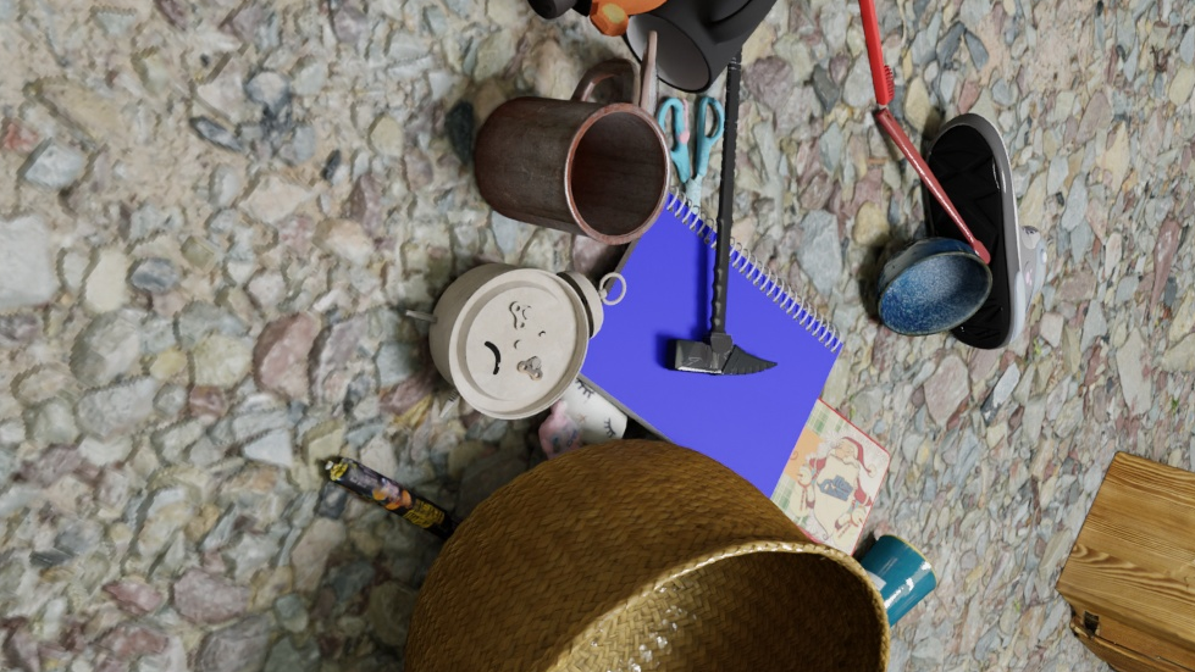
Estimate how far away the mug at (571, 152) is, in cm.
74.7
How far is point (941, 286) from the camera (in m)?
1.072
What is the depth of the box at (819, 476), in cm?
95.8
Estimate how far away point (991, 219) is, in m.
1.129
